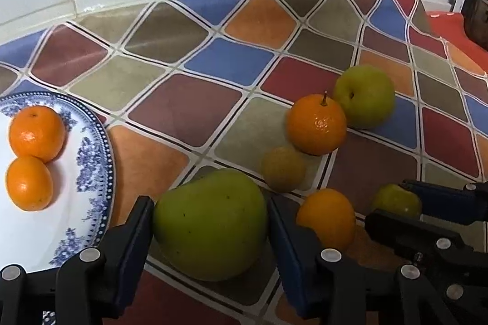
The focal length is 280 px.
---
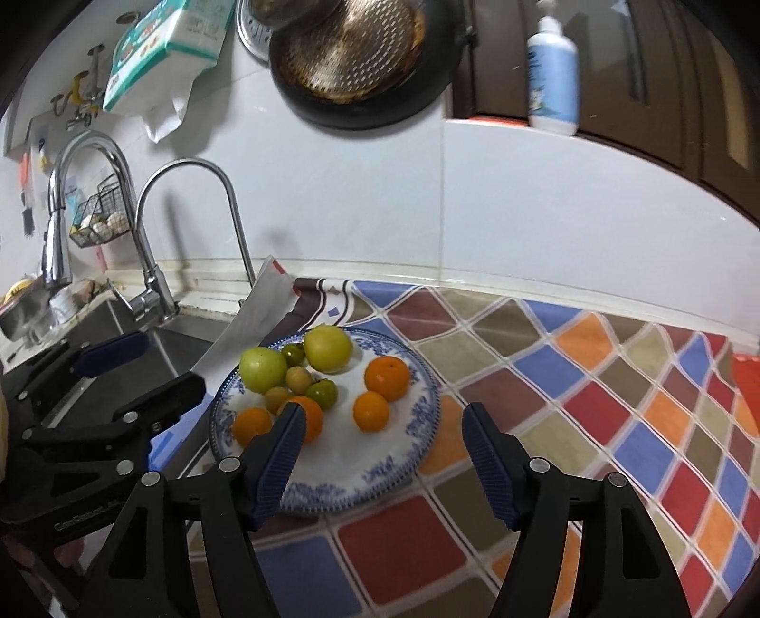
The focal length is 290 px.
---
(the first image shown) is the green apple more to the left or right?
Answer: right
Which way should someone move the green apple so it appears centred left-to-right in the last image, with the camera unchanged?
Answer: right
